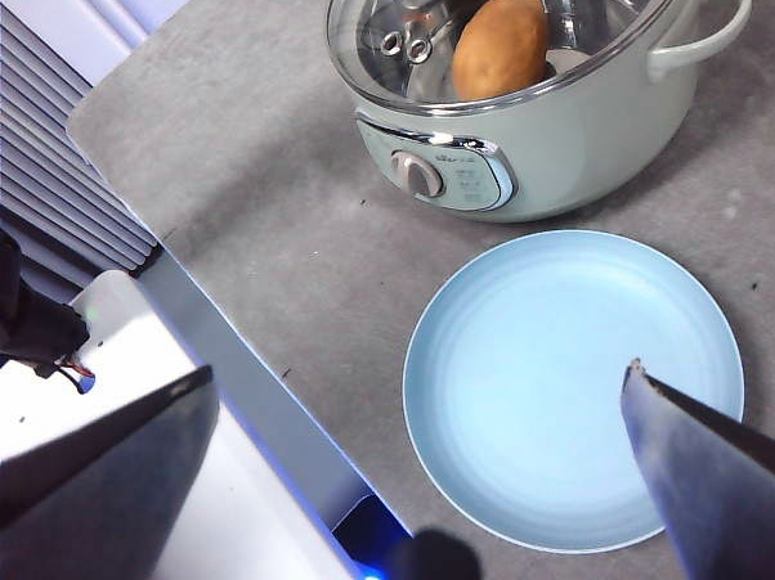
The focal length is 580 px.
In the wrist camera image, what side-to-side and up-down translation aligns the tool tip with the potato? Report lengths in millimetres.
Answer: 53 mm right and 71 mm up in the end effector's frame.
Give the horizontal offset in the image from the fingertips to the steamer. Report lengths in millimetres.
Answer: 66 mm right to line up with the steamer.
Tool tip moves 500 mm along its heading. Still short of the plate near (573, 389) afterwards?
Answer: Nope.
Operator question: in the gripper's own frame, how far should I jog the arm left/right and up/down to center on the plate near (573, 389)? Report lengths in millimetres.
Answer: To line the gripper up with the plate near (573, 389) in its own frame, it should move 95 mm right and 129 mm down.
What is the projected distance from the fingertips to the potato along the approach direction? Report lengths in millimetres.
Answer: Looks like 298 mm.
